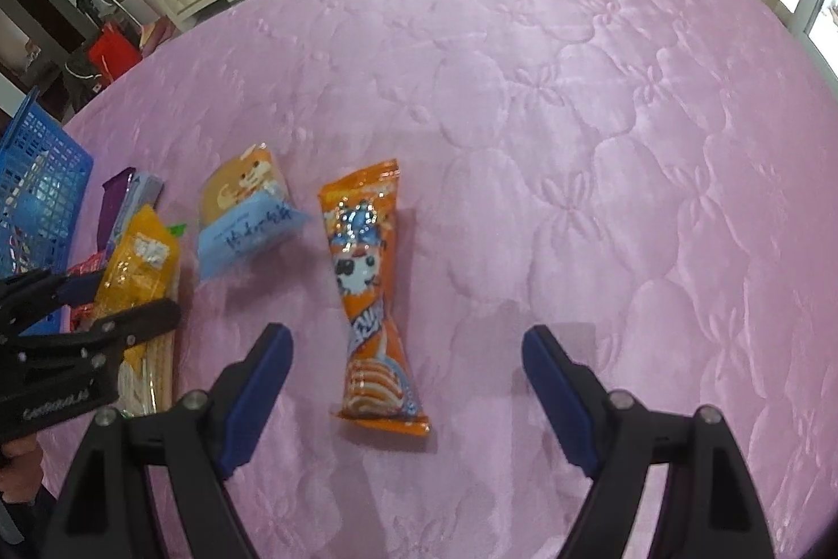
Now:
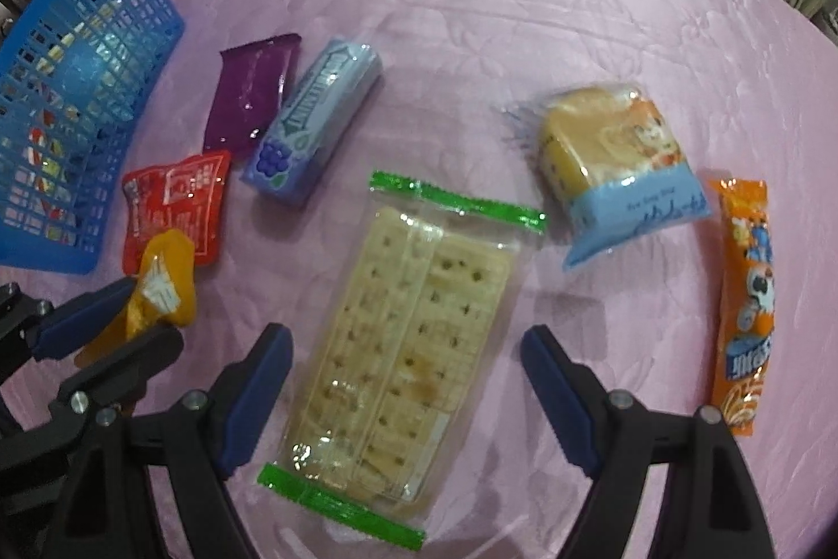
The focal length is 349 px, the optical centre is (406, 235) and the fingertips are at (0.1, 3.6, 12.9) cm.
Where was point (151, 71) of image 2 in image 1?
[75, 200]
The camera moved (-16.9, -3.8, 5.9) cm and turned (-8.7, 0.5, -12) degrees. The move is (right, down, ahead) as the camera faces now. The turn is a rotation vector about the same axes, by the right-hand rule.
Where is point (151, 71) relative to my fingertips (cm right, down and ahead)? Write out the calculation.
In image 1: (75, 200)
Lens distortion: too large to triangulate
Estimated depth ≈ 17.1 cm
Right of the camera ≈ -17.5 cm
Down from the camera ≈ -11.2 cm
Offset = (right, down, depth) - fingertips = (-17.5, -11.2, 17.1) - (0.1, 3.6, 12.9) = (-17.6, -14.8, 4.2) cm
Between the fingers? no
